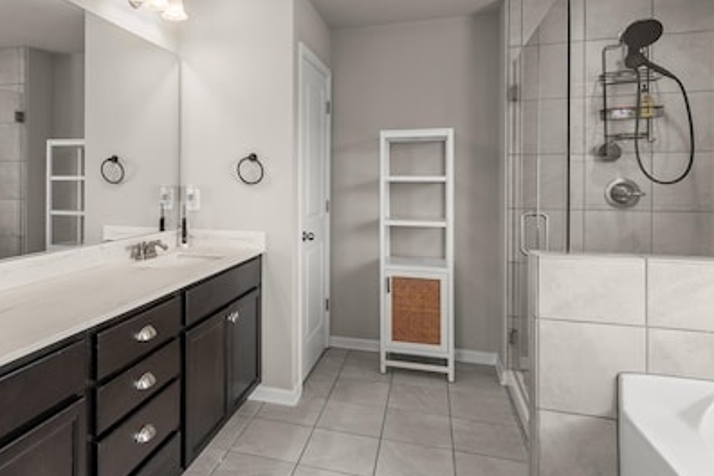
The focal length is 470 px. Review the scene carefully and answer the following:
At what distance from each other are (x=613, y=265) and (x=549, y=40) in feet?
3.71

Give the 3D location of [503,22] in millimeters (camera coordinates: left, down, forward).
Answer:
(-905, -1383, 3078)

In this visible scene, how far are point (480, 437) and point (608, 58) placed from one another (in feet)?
6.03

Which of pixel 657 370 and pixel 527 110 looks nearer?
pixel 657 370

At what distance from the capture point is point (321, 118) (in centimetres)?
325

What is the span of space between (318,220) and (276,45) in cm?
121

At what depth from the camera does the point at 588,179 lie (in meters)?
2.08

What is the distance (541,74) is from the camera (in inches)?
99.4

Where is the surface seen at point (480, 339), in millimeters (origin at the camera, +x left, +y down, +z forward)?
(-805, 673, 3616)

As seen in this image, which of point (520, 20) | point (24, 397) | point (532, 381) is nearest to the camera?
point (24, 397)

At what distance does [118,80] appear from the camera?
209 cm

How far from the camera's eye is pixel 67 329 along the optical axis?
1.23 metres

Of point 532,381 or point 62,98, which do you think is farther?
point 532,381

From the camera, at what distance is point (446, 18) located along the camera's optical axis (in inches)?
132

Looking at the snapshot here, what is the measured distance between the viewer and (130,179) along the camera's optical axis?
226 cm

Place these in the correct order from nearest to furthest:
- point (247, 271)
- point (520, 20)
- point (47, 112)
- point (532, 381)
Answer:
point (47, 112) < point (532, 381) < point (247, 271) < point (520, 20)

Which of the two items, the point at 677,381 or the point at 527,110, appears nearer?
the point at 677,381

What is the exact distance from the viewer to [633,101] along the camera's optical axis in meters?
1.99

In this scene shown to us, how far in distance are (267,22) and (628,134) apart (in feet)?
5.90

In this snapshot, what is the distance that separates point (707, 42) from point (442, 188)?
5.78ft

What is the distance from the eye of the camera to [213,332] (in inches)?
83.6

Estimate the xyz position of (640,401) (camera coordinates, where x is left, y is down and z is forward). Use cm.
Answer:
(-93, 53, 189)

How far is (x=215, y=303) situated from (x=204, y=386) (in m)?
0.35
